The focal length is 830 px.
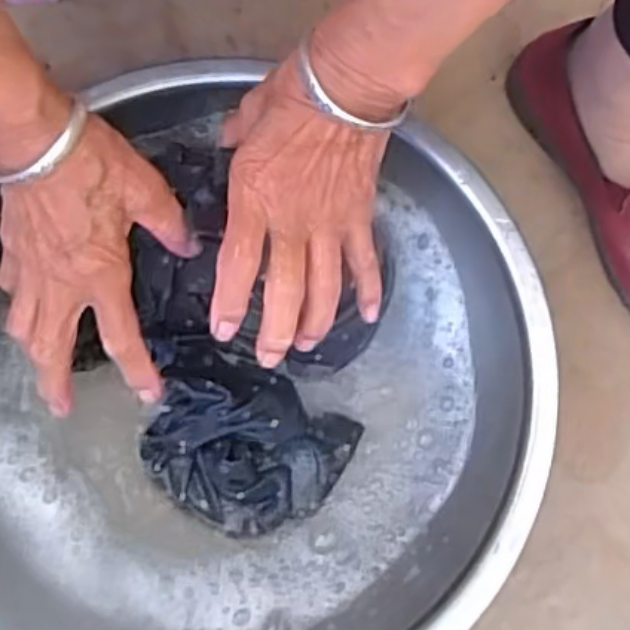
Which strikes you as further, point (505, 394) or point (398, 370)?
point (398, 370)

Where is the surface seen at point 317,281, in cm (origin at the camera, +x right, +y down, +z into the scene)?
(0.1, -1.8, 41.9)

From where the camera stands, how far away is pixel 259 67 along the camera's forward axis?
0.482 metres

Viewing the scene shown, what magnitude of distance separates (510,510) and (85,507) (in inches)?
9.32

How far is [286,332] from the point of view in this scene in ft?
1.390

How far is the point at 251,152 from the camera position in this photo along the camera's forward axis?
0.412 meters

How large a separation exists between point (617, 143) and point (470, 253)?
11.6cm

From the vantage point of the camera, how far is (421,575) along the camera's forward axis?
18.55 inches

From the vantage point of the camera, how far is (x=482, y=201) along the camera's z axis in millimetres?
473

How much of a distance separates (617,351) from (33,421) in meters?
0.378

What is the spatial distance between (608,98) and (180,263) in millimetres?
278

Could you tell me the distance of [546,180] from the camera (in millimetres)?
599

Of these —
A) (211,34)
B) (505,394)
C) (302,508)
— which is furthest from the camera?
(211,34)

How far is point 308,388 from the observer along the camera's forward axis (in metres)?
0.529

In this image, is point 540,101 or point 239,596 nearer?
point 239,596

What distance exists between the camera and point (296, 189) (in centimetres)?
41.1

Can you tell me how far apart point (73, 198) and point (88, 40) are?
24.5 centimetres

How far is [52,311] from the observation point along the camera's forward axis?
0.439 metres

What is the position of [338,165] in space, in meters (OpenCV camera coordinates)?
(0.012, -0.075, 0.412)

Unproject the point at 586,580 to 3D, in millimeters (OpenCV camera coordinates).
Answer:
(165, 158, 535)

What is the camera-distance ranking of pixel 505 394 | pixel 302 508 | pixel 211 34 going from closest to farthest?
1. pixel 505 394
2. pixel 302 508
3. pixel 211 34

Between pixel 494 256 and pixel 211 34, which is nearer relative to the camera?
pixel 494 256

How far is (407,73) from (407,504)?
0.258 m
